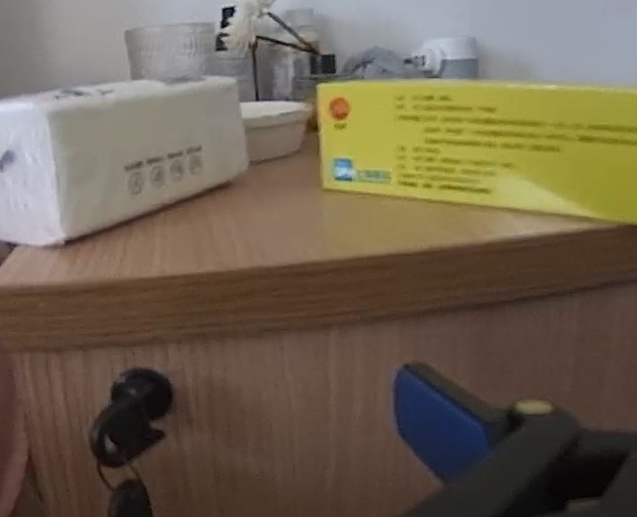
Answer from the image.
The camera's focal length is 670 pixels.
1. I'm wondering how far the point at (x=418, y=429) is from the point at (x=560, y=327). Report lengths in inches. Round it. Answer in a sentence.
The distance of the point at (x=560, y=327) from the point at (x=418, y=429) is about 6 in.
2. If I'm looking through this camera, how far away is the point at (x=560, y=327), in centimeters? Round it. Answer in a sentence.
Along the camera's viewing axis, the point at (x=560, y=327) is 26 cm out.
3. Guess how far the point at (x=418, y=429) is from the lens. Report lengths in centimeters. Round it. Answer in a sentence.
Relative to the camera, the point at (x=418, y=429) sits at a depth of 14 cm.
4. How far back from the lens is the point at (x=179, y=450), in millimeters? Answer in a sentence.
From the viewpoint of this photo, the point at (x=179, y=450) is 240 mm away.
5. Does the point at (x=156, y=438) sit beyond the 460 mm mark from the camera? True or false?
False.
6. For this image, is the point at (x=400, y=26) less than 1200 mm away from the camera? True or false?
True.
